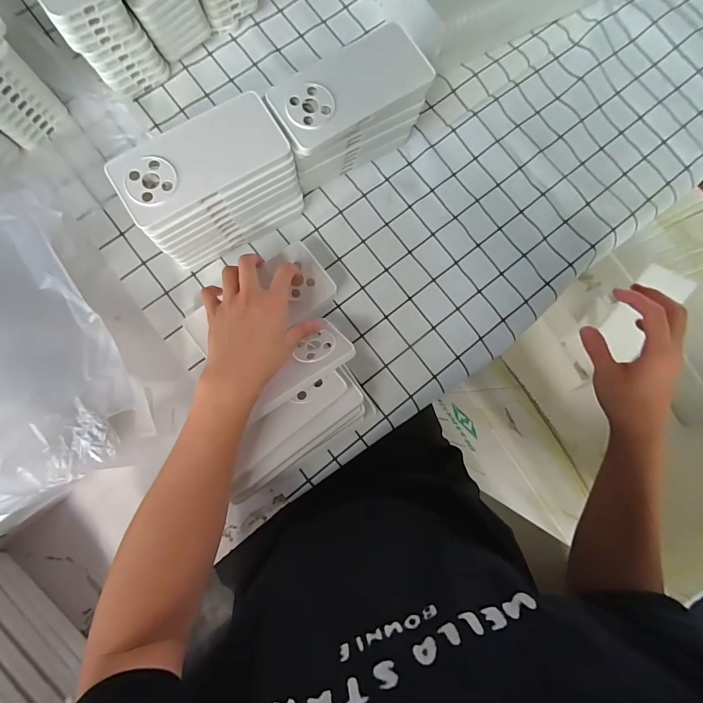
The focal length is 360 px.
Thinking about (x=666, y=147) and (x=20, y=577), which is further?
(x=666, y=147)

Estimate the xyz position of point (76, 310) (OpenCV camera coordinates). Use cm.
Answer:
(-24.9, -3.7, 32.6)

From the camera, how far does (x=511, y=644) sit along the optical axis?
221 mm

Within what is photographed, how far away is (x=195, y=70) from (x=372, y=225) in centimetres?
31.0

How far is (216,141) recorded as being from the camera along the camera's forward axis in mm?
389

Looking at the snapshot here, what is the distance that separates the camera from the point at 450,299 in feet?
1.497

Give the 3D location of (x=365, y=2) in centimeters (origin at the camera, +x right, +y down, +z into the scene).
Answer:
(2.0, -47.8, 49.3)

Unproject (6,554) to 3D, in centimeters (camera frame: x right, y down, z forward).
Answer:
(-37.1, 21.9, 38.7)

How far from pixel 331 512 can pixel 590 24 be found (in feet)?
2.435

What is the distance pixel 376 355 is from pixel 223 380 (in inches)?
7.72

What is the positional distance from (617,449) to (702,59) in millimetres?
585

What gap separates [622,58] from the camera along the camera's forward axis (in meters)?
0.510

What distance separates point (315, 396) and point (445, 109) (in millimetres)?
422

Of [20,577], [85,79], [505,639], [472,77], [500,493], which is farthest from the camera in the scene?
[500,493]

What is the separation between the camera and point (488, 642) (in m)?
0.221

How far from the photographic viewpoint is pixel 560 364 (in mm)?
639

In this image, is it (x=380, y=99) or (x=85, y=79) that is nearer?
(x=380, y=99)

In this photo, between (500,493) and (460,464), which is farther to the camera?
(500,493)

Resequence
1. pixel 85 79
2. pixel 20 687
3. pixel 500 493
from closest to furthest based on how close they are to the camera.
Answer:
pixel 20 687 → pixel 85 79 → pixel 500 493

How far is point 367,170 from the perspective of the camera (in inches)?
18.54

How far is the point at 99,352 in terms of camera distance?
1.060 ft

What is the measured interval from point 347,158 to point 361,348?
0.749 feet

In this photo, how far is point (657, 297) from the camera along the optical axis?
1.195 ft
